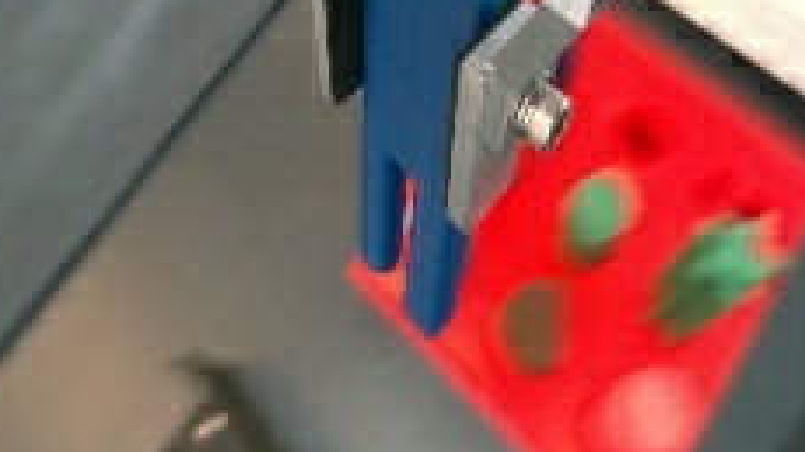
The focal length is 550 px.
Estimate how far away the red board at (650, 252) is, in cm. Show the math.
Real span: about 28.3 cm
Endpoints: (485, 416), (779, 126)
Apparent span = sqrt((779 - 485)^2 + (416 - 126)^2) = 413 px
Depth = focal length * real span / apparent span = 550 * 28.3 / 413 = 37.7 cm
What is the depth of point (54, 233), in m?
0.494
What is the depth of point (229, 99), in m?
0.514
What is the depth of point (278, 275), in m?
0.467
